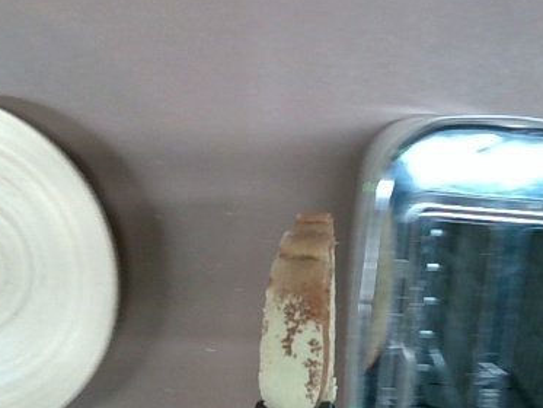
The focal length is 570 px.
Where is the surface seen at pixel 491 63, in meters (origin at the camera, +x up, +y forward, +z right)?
(0.116, 0.451, 0.181)

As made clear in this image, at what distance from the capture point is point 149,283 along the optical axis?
0.516 meters

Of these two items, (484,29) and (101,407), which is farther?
(101,407)

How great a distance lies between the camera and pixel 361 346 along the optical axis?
0.318 meters

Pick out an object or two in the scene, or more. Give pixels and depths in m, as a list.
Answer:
- toast (299,325): 0.146 m

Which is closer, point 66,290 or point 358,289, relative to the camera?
point 358,289

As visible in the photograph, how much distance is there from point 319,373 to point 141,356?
0.416 m

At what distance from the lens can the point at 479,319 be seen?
1.007ft

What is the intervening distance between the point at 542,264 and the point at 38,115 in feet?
1.375

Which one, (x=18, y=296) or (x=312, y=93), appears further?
(x=18, y=296)

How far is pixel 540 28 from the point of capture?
44.2 centimetres

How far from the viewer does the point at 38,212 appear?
1.618 feet

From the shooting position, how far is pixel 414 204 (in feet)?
0.975

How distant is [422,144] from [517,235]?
72mm

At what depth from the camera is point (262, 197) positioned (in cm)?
49.1

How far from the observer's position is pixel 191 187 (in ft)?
1.633

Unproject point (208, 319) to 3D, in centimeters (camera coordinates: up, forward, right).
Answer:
(-10.5, 51.4, -5.5)

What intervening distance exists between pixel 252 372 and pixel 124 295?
0.135 m
